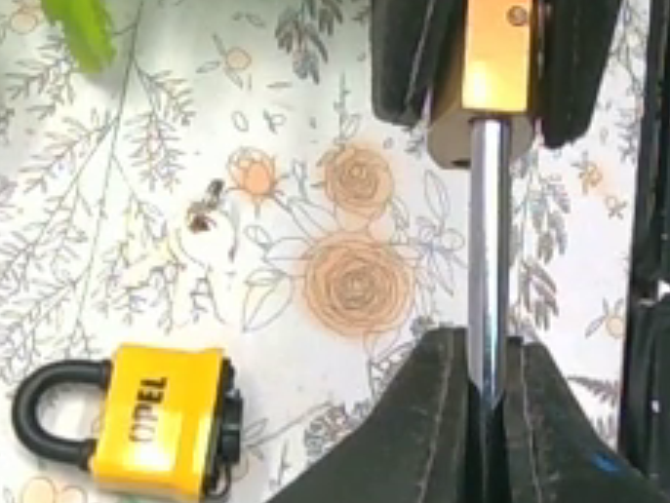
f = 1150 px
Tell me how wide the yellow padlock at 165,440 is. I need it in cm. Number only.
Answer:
4.4
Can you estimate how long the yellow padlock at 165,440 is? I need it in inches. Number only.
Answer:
2.7
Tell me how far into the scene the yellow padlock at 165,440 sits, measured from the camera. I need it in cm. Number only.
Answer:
35.1
